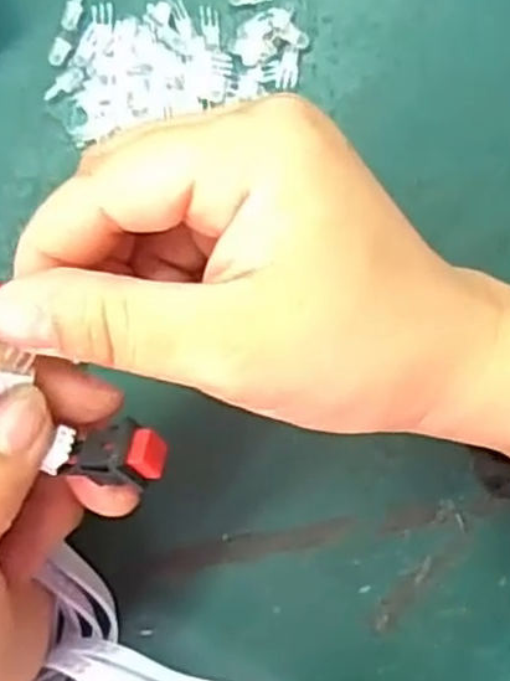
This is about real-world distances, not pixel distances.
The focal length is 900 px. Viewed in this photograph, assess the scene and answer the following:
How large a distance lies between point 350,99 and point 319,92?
0.43 inches

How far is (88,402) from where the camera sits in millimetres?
226

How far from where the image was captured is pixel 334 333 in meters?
0.191

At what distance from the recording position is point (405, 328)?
7.83 inches

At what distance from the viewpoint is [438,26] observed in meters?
0.309

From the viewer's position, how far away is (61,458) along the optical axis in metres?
0.222

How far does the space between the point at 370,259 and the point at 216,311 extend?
0.035 m

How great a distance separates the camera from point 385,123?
0.308 m

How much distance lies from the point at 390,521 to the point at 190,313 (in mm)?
139

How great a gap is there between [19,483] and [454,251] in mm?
165

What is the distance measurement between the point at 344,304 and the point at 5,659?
13.6 cm

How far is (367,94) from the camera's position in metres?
0.309

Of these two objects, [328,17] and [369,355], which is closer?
[369,355]

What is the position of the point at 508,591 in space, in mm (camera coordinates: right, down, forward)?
(86, 85, 295)

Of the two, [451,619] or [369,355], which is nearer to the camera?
[369,355]

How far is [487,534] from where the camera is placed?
0.297 m

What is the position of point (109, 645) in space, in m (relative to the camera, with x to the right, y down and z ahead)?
(-0.044, 0.094, 0.279)

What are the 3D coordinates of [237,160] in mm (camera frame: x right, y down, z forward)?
(-3, -37, 188)

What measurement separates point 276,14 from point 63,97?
0.077 m

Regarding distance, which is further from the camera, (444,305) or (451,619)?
(451,619)

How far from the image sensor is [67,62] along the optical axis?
0.314m
